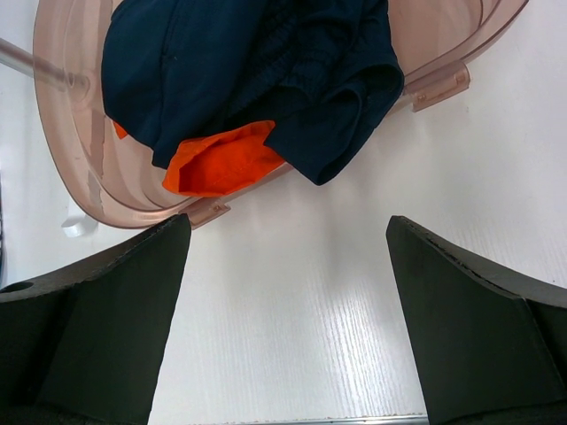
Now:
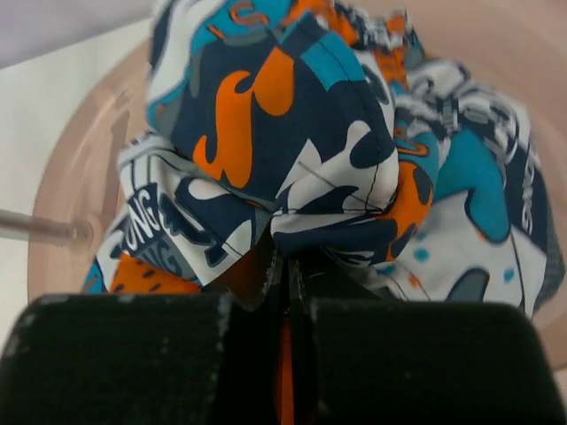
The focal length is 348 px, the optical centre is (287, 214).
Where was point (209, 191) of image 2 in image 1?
out of view
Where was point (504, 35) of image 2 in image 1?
out of view
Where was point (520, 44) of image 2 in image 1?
out of view
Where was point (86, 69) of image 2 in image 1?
out of view
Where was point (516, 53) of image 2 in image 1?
out of view
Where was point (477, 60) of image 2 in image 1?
out of view
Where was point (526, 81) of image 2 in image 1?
out of view
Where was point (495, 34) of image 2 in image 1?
out of view
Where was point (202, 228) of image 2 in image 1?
out of view
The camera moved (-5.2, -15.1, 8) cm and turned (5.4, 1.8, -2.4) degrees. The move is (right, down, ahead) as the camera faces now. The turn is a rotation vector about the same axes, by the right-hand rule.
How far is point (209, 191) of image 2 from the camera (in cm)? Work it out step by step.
Match in image 1: out of view, so can't triangulate
Depth ≈ 13.4 cm
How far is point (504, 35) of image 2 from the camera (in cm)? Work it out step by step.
Match in image 1: out of view, so can't triangulate
Depth ≈ 24.3 cm
